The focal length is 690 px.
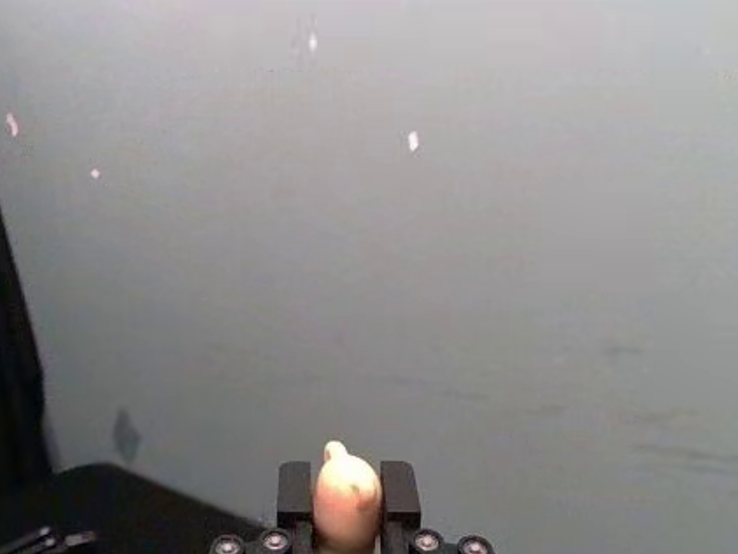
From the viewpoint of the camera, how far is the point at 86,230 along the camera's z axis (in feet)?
2.59

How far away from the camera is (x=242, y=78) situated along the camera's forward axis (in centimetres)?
57.1

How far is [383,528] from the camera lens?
148 mm

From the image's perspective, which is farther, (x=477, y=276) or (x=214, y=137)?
(x=214, y=137)

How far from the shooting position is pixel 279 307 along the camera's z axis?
0.61 metres

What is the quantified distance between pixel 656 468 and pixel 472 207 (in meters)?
0.19

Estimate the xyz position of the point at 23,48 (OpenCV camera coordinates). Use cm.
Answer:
(-41.5, -27.5, 79.1)

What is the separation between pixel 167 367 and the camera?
74.3 centimetres

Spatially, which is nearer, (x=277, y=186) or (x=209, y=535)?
(x=277, y=186)

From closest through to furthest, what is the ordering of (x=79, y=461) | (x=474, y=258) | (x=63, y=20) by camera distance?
(x=474, y=258) → (x=63, y=20) → (x=79, y=461)

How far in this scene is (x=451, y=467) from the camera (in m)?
0.53

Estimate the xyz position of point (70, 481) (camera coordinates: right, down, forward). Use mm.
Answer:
(-372, 256, 837)

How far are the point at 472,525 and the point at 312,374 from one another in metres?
0.18

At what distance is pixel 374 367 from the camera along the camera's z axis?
21.71 inches

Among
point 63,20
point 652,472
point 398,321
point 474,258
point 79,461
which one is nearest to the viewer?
point 652,472

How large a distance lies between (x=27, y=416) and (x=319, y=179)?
67.0 cm

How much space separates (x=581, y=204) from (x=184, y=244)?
0.40 metres

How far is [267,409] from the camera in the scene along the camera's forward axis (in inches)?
25.55

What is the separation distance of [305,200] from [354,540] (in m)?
0.43

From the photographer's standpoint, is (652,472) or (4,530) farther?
(4,530)

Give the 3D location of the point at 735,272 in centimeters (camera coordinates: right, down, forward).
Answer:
(19.1, -0.2, 37.6)

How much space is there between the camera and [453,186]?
1.543 ft

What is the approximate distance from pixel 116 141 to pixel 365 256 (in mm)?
342
